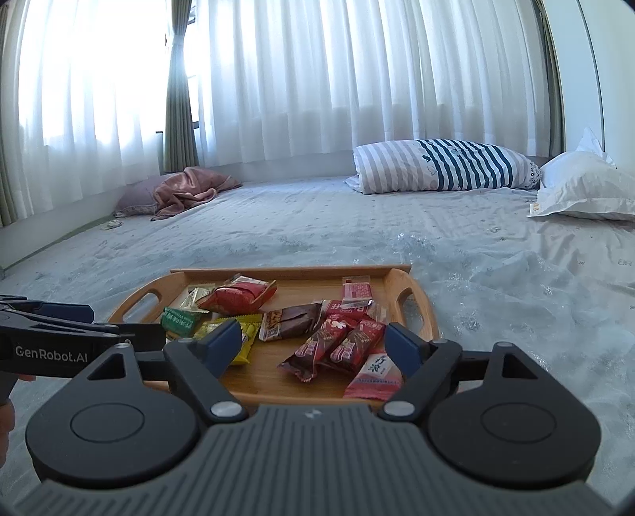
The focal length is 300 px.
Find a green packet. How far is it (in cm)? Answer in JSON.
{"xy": [179, 318], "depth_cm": 30.8}
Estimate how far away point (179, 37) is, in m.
1.338
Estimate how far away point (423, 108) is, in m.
1.390
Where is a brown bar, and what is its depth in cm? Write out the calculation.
Pixel: (294, 322)
Edge pixels: (260, 327), (319, 317)
Apparent size = sqrt((319 - 260)**2 + (327 - 317)**2) = 60 px
Real size ~ 6.5 cm
Depth = focal length * real size / apparent size = 300 * 6.5 / 60 = 32.5 cm
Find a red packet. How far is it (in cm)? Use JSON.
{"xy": [234, 297], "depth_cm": 32.5}
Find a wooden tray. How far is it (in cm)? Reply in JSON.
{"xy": [416, 293], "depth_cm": 30.5}
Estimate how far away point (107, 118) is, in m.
1.039
